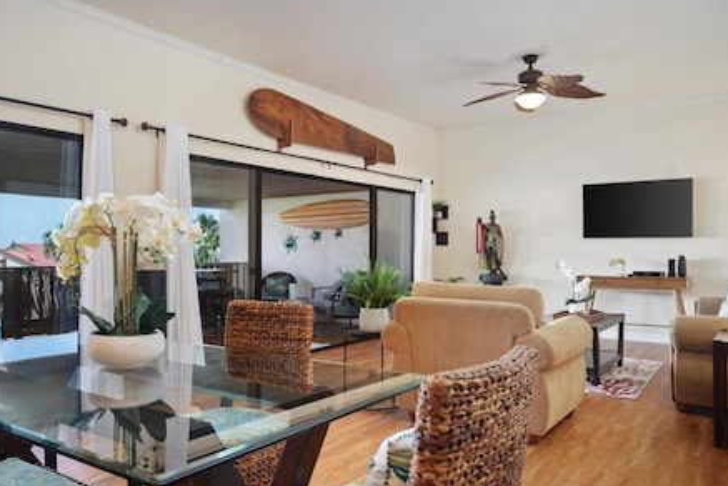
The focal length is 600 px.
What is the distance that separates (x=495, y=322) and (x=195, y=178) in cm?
282

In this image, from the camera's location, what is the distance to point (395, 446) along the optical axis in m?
1.02

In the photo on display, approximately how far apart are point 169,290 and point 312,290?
2.21 meters

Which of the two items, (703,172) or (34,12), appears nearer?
(34,12)

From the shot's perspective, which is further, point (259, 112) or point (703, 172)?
point (703, 172)

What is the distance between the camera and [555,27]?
174 inches

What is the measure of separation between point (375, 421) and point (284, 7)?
9.07 feet

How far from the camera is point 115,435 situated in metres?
1.26

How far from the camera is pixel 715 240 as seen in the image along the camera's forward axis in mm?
6495

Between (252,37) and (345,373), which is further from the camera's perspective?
(252,37)

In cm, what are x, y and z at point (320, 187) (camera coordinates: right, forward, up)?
(-46, 627, 58)

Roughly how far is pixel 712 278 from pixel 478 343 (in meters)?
4.44

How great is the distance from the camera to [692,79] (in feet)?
19.1

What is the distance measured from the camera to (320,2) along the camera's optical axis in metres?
3.95

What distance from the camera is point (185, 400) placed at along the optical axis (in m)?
1.56

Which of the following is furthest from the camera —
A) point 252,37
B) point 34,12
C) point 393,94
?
point 393,94

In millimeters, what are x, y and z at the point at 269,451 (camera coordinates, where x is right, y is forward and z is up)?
(-317, 1952, -695)

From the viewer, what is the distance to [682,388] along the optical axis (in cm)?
380

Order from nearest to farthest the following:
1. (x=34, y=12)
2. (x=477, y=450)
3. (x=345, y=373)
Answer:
1. (x=477, y=450)
2. (x=345, y=373)
3. (x=34, y=12)

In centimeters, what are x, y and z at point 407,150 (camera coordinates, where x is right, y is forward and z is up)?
(53, 755, 115)

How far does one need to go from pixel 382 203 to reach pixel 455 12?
343cm

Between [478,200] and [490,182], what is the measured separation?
28 centimetres

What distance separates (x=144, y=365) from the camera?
1991 millimetres
